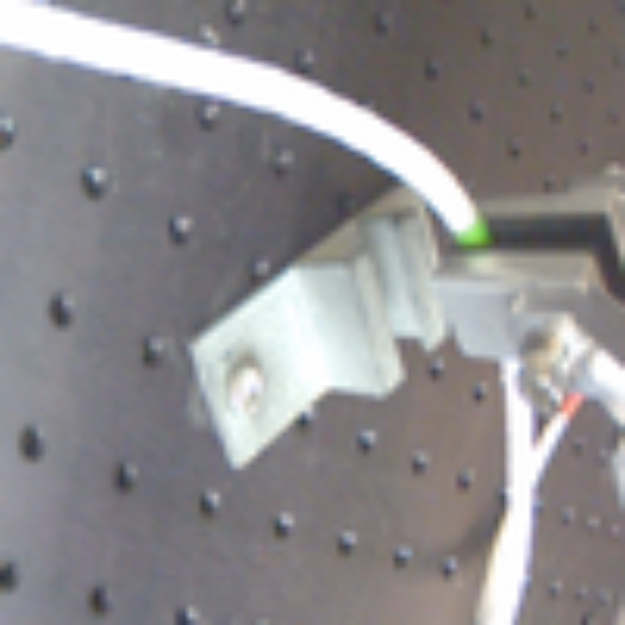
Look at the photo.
### What's the distance to point (x=315, y=15) from the camera position in millimeters? Tell me briefly.
196 mm from the camera.

### Which is at less depth: point (x=396, y=34) or point (x=128, y=453)? Answer in a sentence.
That would be point (x=128, y=453).

### Which is nearer to us in this shot, point (x=434, y=90) or point (x=96, y=334)? Answer in a sentence.
Point (x=96, y=334) is in front.

### From where this photo was taken, how far away is point (x=346, y=378) in millimeters? Answer in a sentence.
It's about 186 mm away.

### What depth does the camera see point (x=190, y=290) at in millimeters? Answer in a sentence.
It's 173 mm away.

### Estimate the distance that separates point (x=128, y=453) and point (x=346, y=378). Give it in millimeters. Tell me briefly.
About 62 mm.

### How far is it from point (x=434, y=90) over to point (x=396, y=34) in millimeters? Tell me briefly.
Straight line: 21 mm.

